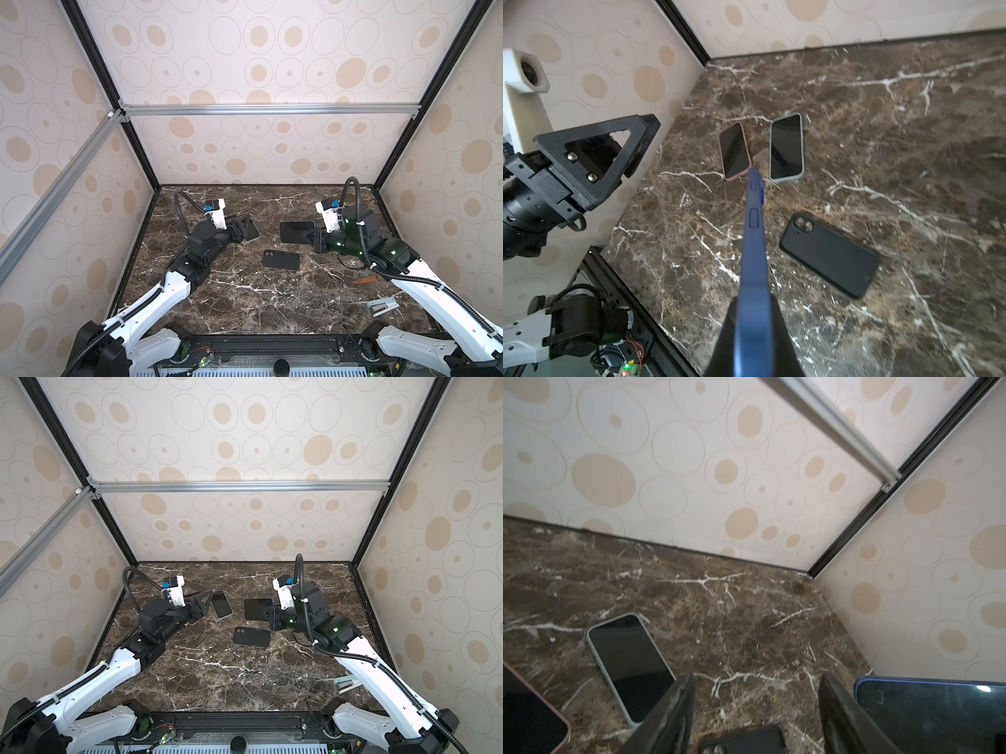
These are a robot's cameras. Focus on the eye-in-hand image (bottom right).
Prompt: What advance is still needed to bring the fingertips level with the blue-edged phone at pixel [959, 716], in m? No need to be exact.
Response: 0.03

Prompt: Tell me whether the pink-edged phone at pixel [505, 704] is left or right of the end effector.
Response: left

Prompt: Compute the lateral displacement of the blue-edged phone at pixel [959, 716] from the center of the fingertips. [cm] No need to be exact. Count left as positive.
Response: -16

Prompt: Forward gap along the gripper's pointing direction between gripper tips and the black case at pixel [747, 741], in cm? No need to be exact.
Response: 12

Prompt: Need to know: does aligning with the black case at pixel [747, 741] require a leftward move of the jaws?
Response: Yes

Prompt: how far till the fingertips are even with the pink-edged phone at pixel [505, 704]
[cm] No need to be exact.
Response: 8

